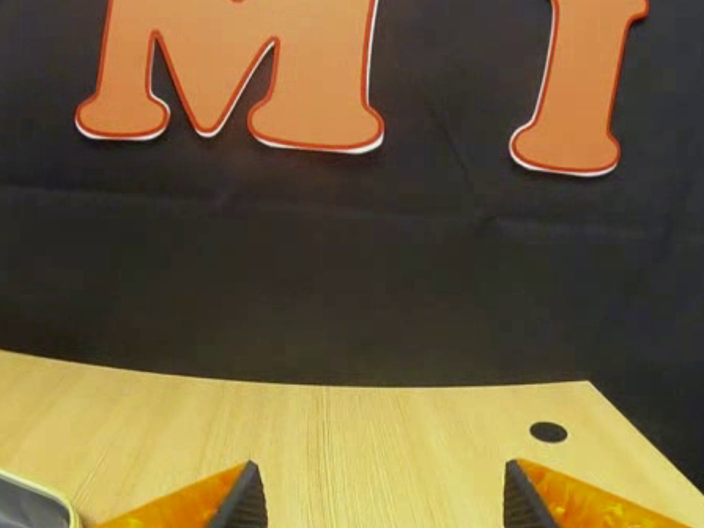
(1) Is the spot at 574,177 farther from the camera than the spot at 577,402, or is it the other way around?
Solution: the spot at 577,402
(2) How far into the scene is the spot at 542,251, counting from the camera in metres?
Solution: 0.594 m
(3) How far does the camera sit from the spot at 226,383 in metres?
Solution: 0.682 m
(4) Hey, which is nearer the camera, the spot at 663,300 or the spot at 652,70?
Solution: the spot at 652,70
(5) Tell me how far into the scene the spot at 88,26 sits, measured from the camera. [metres]
Solution: 0.454 m
(6) What's the distance between the spot at 542,251 and the spot at 577,402 in metres?
Solution: 0.278 m
(7) Distance from the spot at 652,70 to the spot at 88,26 in metres?
Solution: 0.668 m
